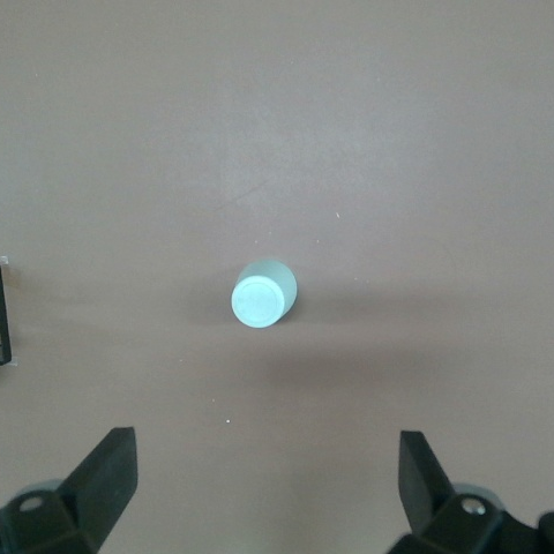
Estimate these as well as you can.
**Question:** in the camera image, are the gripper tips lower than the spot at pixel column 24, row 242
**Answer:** Yes.

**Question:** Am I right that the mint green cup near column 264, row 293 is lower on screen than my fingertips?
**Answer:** No.

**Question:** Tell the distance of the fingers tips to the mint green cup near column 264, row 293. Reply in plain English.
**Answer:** Approximately 30.9 cm.

